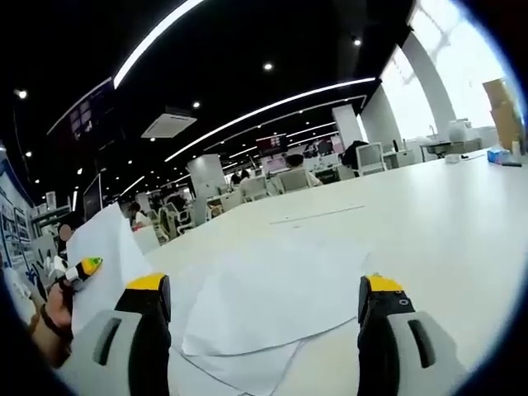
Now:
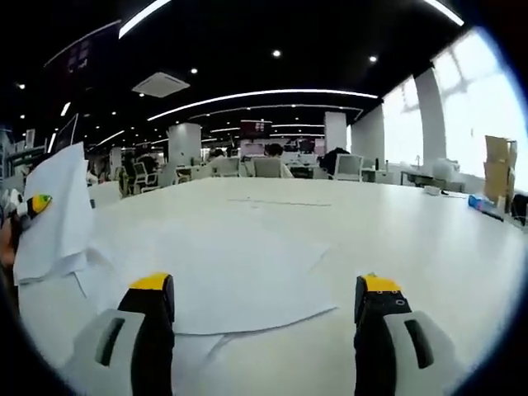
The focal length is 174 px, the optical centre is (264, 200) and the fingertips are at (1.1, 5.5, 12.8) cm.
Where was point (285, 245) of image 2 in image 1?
[329, 257]
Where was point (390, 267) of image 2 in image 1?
[430, 255]
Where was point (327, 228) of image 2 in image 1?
[363, 231]
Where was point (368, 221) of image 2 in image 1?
[398, 214]
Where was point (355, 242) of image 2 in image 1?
[390, 238]
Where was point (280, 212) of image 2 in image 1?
[317, 226]
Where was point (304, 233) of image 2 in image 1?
[344, 242]
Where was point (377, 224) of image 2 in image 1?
[407, 214]
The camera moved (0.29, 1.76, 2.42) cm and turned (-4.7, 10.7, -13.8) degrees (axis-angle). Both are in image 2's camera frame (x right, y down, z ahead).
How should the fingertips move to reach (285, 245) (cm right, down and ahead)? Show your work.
Same point in image 1: (329, 257)
Lens distortion: small
Corrected for the turn = (329, 257) rotated by (4.7, -10.7, 13.8) degrees = (281, 249)
Shift in x = 281 − 285 = -4 px, too small to triangulate
Estimated depth ≈ 22.8 cm
Right of the camera ≈ 2.9 cm
Down from the camera ≈ 6.0 cm
Offset = (right, down, depth) − fingertips = (2.9, 6.0, 22.8) − (1.1, 5.5, 12.8) = (1.8, 0.5, 10.0) cm
Would the fingertips close on that exact spot? no
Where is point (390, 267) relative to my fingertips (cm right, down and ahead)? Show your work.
Same point in image 1: (430, 255)
Lens distortion: too large to triangulate
Estimated depth ≈ 15.3 cm
Right of the camera ≈ 14.8 cm
Down from the camera ≈ 7.8 cm
Offset = (right, down, depth) − fingertips = (14.8, 7.8, 15.3) − (1.1, 5.5, 12.8) = (13.7, 2.3, 2.5) cm
Would the fingertips close on that exact spot? no
